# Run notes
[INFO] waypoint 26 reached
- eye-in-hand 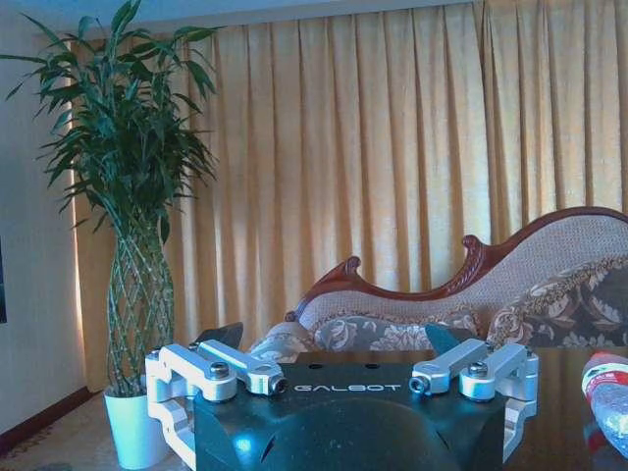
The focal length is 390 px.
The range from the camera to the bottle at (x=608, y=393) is 1.3 feet.
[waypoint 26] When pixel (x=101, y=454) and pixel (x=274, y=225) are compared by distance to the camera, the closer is pixel (x=101, y=454).
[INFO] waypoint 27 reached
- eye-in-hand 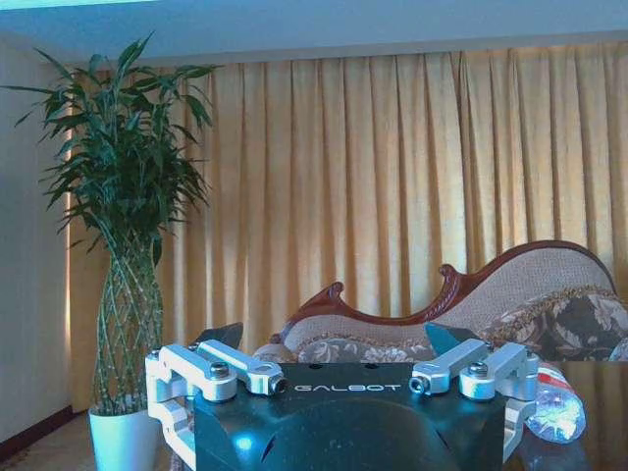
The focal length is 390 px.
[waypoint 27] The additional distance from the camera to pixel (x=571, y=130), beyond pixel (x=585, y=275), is 2.1 feet.
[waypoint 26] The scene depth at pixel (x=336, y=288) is 6.1 feet.
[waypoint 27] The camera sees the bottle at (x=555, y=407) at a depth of 1.5 feet.
